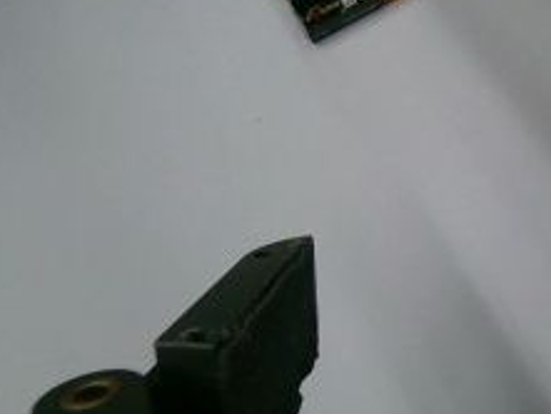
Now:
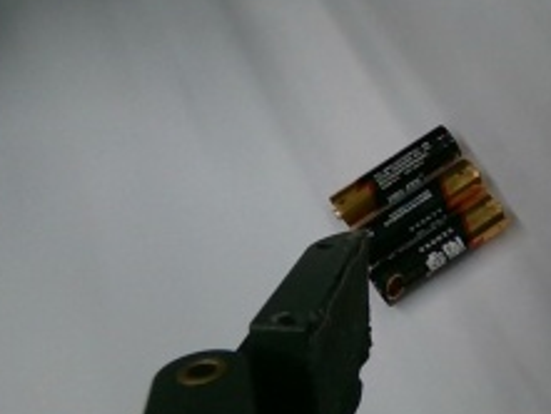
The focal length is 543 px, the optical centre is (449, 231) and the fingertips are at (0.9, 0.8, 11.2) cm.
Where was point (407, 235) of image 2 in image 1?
out of view
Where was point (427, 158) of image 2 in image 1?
out of view
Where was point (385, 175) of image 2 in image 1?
out of view
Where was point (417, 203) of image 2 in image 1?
out of view
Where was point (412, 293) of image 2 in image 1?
[333, 34]
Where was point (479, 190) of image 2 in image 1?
out of view
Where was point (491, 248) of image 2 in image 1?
[399, 4]
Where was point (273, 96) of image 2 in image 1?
out of view
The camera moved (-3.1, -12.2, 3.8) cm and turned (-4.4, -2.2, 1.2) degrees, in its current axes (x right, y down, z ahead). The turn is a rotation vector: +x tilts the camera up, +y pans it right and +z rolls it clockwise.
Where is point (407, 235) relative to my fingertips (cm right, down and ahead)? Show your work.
Same point in image 1: out of view, so can't triangulate
Depth by eye ~ 18.3 cm
Right of the camera = (x - centre x) * depth / focal length = (407 - 449) * 18.3 / 543 = -1.4 cm
Down from the camera = (y - centre y) * depth / focal length = (235 - 231) * 18.3 / 543 = 0.1 cm
From the fingertips = (right, down, depth) - fingertips = (-1.4, 0.1, 18.3) - (0.9, 0.8, 11.2) = (-2.3, -0.7, 7.1) cm
Would closing now pinch that exact spot? no
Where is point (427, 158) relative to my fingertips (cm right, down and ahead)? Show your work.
Same point in image 1: out of view, so can't triangulate
Depth by eye ~ 19.1 cm
Right of the camera = (x - centre x) * depth / focal length = (427 - 449) * 19.1 / 543 = -0.8 cm
Down from the camera = (y - centre y) * depth / focal length = (158 - 231) * 19.1 / 543 = -2.6 cm
From the fingertips = (right, down, depth) - fingertips = (-0.8, -2.6, 19.1) - (0.9, 0.8, 11.2) = (-1.7, -3.4, 7.9) cm
Would closing now pinch that exact spot? no
